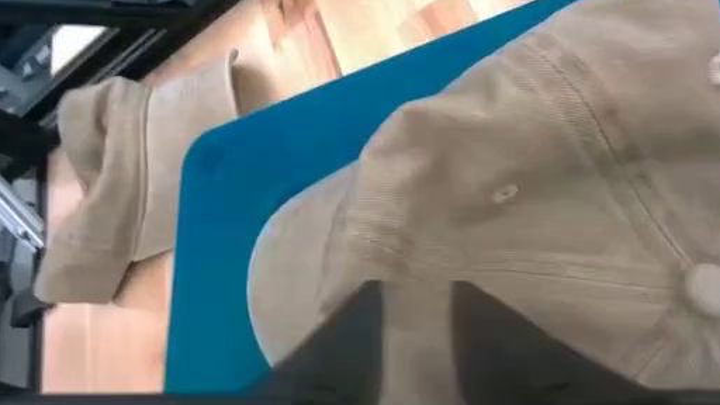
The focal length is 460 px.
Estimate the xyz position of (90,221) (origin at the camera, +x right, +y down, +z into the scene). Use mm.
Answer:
(-186, 13, 321)

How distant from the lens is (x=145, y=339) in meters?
0.34

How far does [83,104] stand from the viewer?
1.233ft

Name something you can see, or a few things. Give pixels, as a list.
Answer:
- tan cap (549, 234)

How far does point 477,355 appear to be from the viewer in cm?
8.4

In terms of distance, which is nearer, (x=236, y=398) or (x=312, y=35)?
(x=236, y=398)

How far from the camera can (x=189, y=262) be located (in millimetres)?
249

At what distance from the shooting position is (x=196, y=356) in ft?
0.73

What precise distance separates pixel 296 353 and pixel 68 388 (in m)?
0.39

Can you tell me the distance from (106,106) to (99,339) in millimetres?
183

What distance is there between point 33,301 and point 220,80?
0.27 m

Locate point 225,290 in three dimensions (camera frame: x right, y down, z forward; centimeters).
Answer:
(-7.5, 4.9, 25.5)

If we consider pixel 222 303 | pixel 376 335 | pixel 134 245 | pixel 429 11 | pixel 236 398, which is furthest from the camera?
pixel 134 245

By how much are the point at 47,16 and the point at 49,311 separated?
248mm

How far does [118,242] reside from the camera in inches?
13.22

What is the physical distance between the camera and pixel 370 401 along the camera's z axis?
74 millimetres

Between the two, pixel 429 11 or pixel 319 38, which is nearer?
pixel 429 11

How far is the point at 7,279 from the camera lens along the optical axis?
1.494 ft
